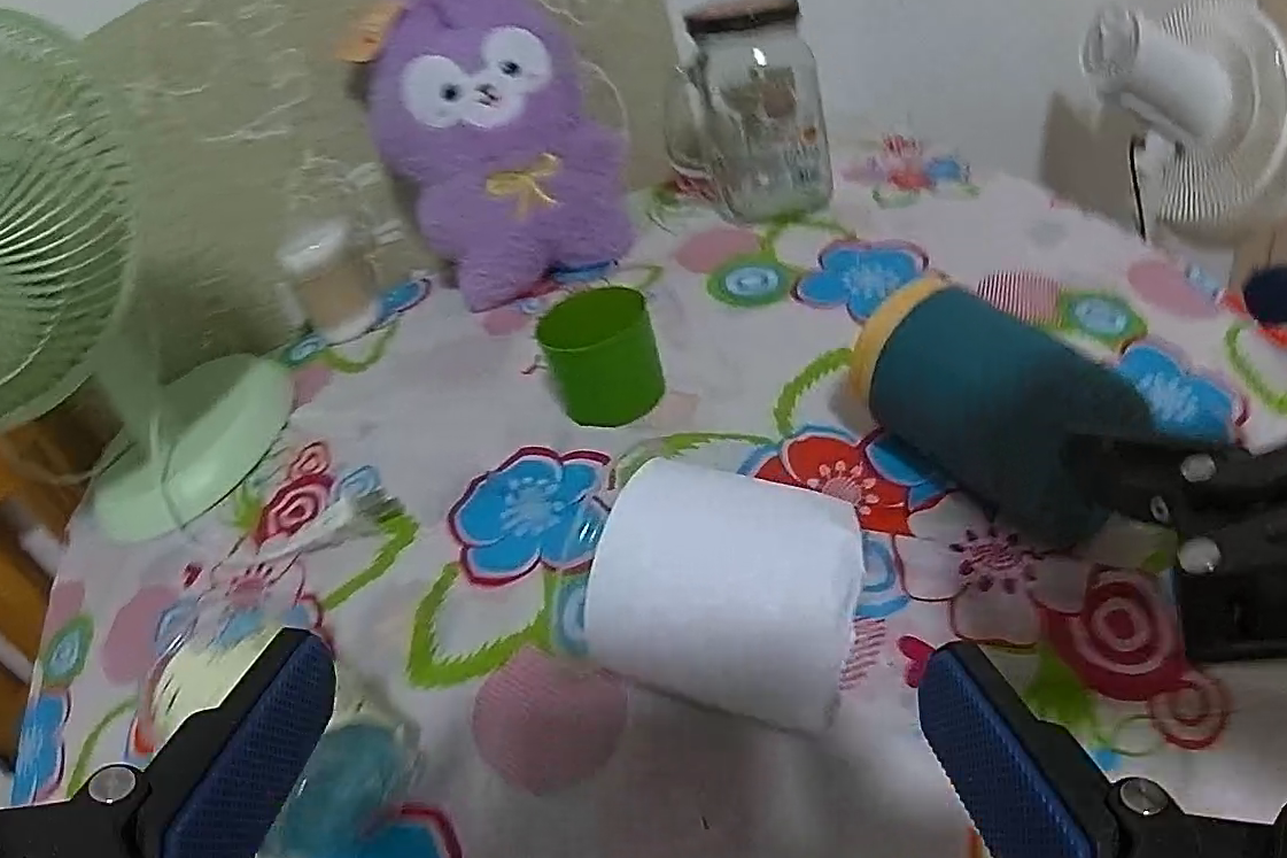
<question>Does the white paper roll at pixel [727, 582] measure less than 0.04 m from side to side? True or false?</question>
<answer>False.</answer>
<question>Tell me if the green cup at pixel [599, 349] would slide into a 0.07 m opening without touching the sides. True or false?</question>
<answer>True.</answer>
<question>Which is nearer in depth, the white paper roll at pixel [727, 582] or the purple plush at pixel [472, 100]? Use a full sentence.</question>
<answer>From the camera's viewpoint, the closer of the white paper roll at pixel [727, 582] and the purple plush at pixel [472, 100] is the white paper roll.</answer>
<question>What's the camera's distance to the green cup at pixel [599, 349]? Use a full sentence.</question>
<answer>The depth of the green cup at pixel [599, 349] is 0.299 m.</answer>
